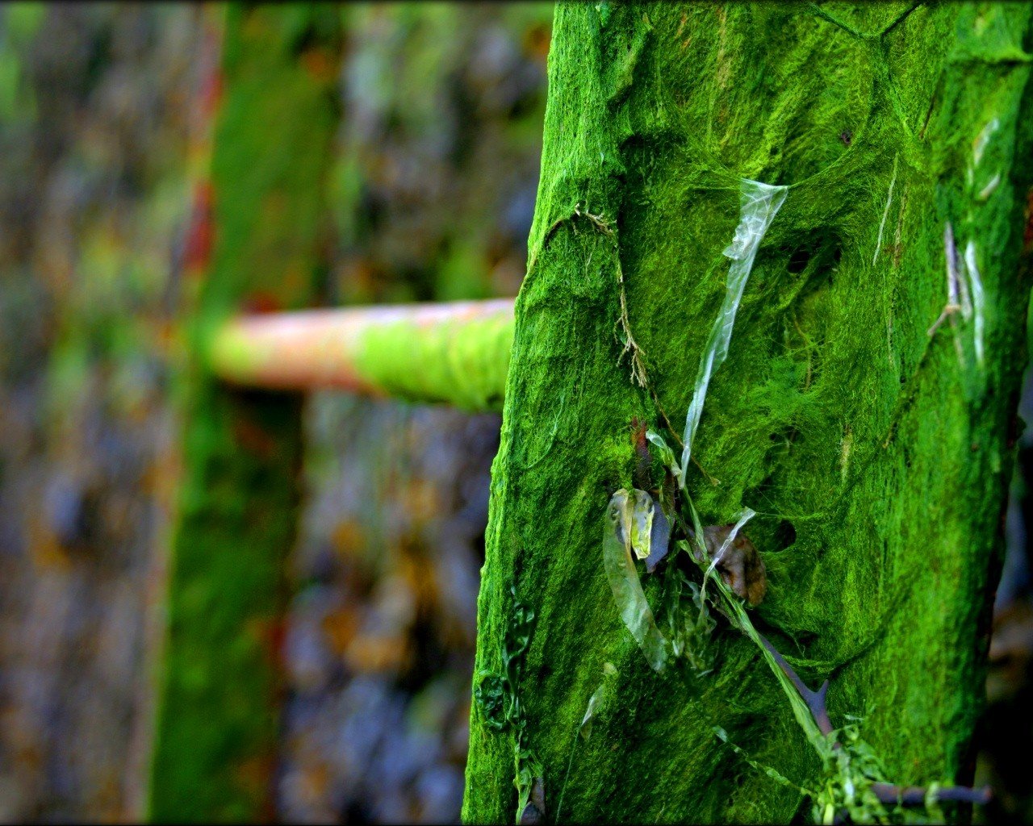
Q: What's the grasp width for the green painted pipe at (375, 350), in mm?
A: about 28 mm
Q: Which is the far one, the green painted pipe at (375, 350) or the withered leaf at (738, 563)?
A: the green painted pipe
